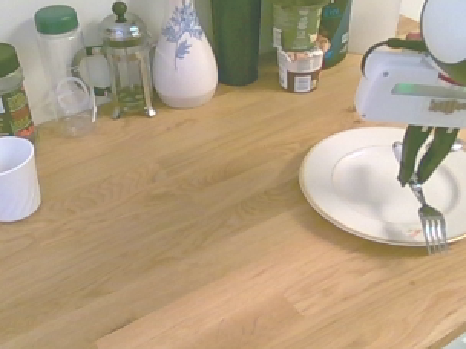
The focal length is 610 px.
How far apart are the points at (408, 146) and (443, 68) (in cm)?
23.8
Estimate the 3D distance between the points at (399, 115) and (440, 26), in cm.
19.9
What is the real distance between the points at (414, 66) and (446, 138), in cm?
11.3
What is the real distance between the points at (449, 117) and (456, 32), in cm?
21.9
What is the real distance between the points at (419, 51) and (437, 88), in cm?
4.7
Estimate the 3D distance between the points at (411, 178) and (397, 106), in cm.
11.6
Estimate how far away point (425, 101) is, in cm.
65.4
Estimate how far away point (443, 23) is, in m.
0.471
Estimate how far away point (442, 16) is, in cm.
47.2
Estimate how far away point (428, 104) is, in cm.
65.6
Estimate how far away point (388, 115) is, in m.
0.665
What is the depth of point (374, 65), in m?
0.634
